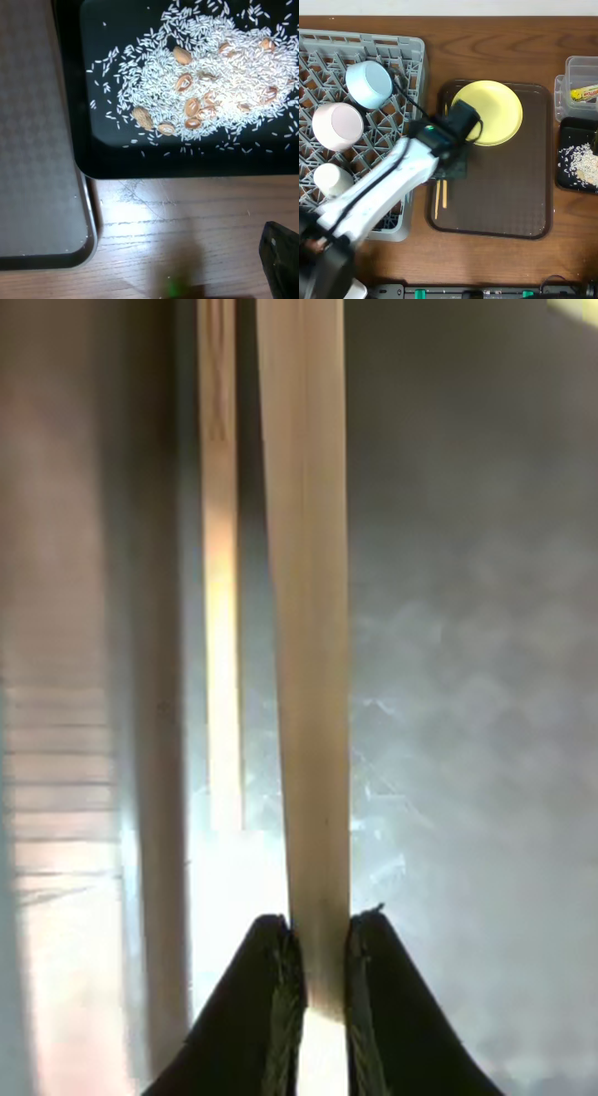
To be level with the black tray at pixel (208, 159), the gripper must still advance 185 mm.
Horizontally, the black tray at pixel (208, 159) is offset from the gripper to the right.
